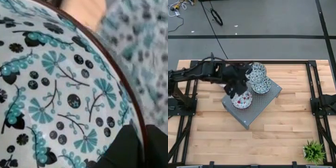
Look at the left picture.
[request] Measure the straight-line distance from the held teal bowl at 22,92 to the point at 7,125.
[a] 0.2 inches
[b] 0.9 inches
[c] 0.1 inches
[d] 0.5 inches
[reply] b
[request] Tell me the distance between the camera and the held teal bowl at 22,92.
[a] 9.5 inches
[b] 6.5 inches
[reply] b
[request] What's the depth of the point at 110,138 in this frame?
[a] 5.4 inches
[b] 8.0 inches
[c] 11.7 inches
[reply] a
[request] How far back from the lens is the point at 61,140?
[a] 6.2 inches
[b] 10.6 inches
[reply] a
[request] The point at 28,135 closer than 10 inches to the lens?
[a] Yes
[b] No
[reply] a
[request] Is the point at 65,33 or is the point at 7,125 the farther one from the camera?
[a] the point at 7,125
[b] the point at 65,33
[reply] a
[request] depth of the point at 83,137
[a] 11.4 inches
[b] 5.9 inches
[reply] b
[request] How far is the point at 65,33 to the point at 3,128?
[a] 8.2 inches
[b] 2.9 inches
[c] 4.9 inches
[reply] b
